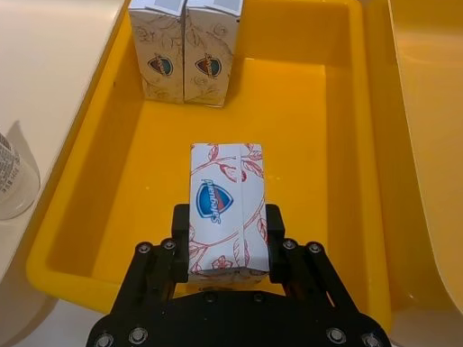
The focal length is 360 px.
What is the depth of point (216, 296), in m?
0.122
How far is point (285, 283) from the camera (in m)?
0.149
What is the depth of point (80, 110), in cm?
21.8
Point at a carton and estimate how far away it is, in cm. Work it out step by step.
Location: (226, 187)
Opposite edges: (228, 144), (228, 275)
Size in the image = 275 - 144 = 131 px
Physical size ≈ 5.7 cm
Depth = focal length * physical size / size in the image = 360 * 5.7 / 131 = 15.7 cm
